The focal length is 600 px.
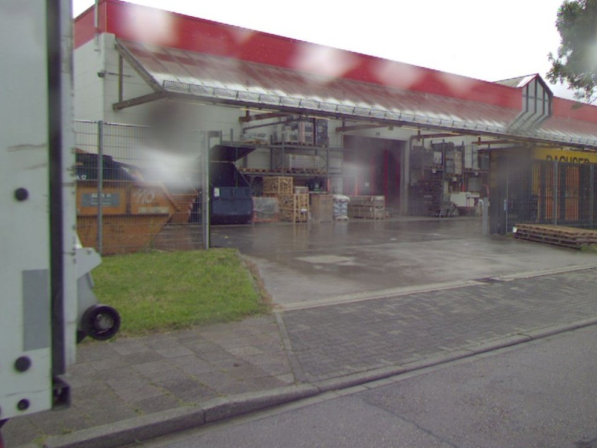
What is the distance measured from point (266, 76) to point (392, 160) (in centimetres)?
1269

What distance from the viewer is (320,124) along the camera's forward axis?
29852 millimetres

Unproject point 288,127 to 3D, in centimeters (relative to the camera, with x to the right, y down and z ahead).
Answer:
(-43, -450, 2883)

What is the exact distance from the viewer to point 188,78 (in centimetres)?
2723

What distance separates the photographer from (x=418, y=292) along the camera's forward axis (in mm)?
8741

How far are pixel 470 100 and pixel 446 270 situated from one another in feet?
101

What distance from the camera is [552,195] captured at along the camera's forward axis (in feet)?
78.8

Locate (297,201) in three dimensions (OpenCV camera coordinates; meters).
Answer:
(-0.01, -0.93, 26.01)

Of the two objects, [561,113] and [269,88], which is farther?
[561,113]

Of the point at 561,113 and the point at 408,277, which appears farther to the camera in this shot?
the point at 561,113

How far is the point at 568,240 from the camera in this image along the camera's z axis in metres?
15.5

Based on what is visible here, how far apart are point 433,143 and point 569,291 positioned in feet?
93.4

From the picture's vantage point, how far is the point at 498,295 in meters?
8.77

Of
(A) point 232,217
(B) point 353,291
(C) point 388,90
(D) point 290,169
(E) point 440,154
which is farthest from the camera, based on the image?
(E) point 440,154

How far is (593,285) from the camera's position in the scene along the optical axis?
9.79 metres

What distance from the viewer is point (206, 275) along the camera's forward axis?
9.15 metres

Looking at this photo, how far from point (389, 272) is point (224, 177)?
15.5 m

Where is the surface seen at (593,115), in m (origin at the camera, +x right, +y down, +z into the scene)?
(25.27, -8.97, 48.88)

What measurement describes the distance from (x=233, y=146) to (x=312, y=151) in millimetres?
4741

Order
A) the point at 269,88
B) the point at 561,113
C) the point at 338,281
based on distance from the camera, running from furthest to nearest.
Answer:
1. the point at 561,113
2. the point at 269,88
3. the point at 338,281

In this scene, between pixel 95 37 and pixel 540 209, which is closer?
pixel 95 37

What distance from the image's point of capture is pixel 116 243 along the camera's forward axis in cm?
1235

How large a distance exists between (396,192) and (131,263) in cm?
2785
